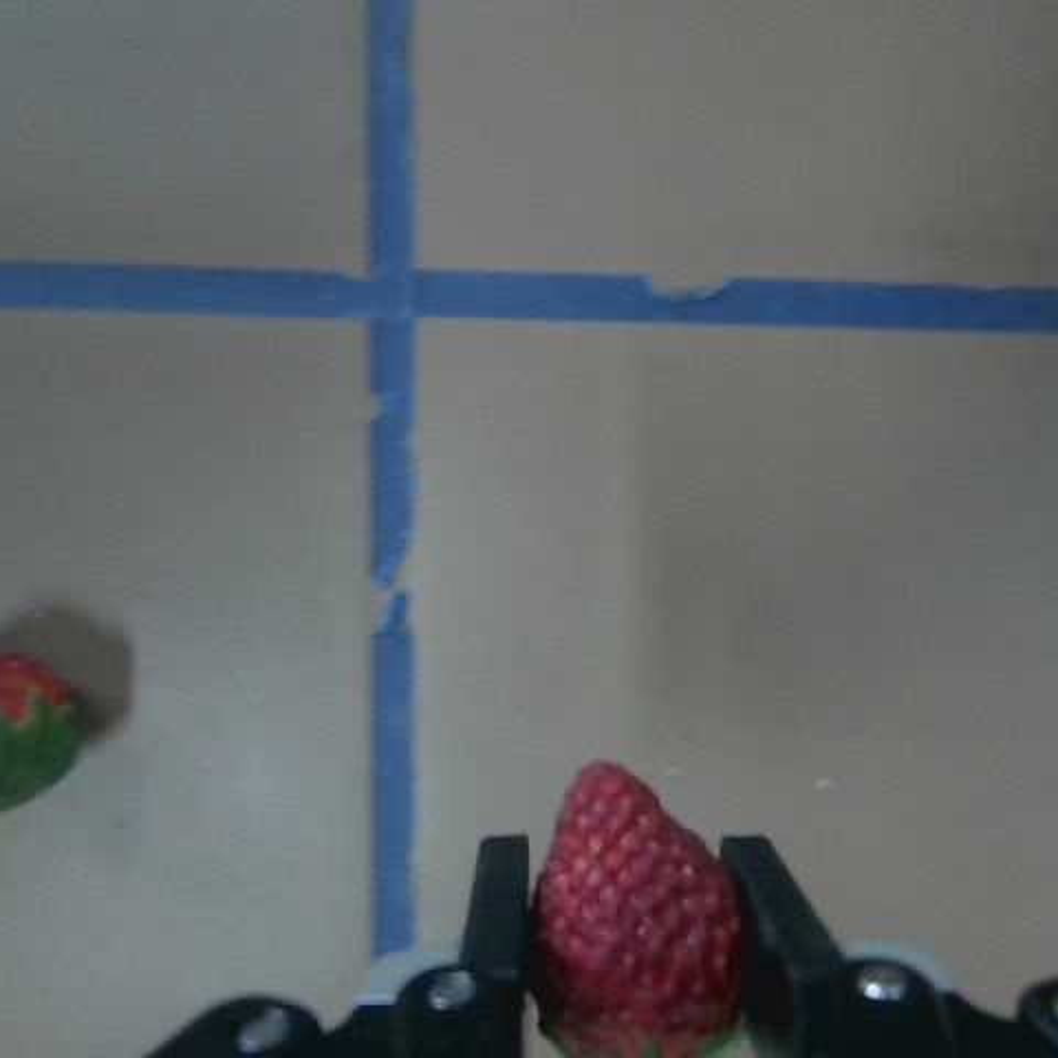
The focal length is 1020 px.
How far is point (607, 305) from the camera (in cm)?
21.6
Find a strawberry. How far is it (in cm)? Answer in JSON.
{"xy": [638, 902], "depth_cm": 13.4}
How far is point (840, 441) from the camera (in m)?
0.219
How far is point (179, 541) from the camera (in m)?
0.221
